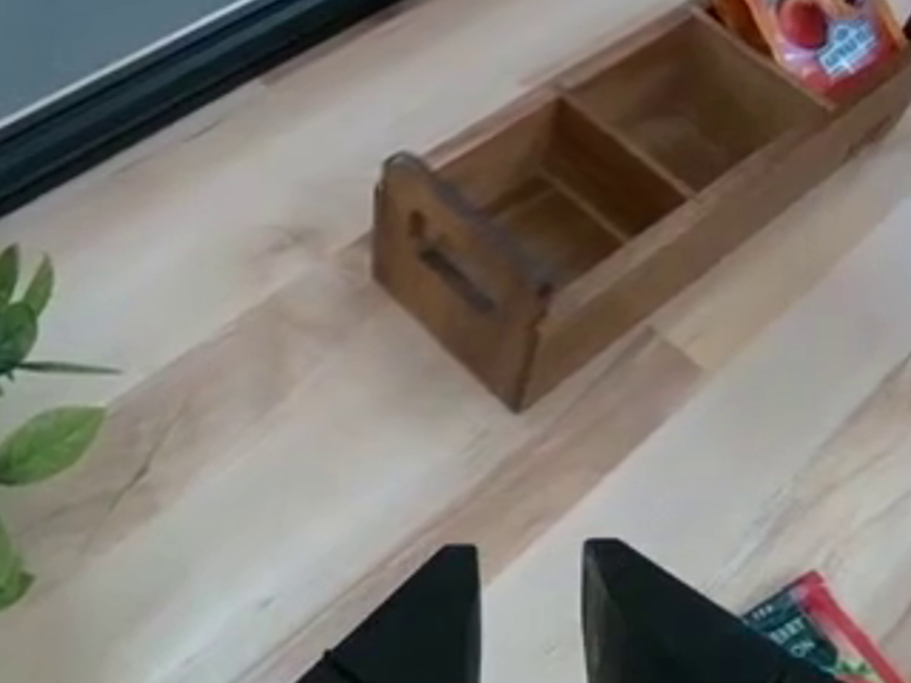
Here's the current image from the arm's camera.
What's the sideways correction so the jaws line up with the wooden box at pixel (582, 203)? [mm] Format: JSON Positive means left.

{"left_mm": -39}

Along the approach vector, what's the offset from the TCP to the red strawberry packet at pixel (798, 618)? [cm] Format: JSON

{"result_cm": 15.5}

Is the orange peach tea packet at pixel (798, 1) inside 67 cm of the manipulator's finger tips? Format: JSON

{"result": true}

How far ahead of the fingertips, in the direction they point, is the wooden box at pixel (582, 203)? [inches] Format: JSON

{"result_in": 10.6}

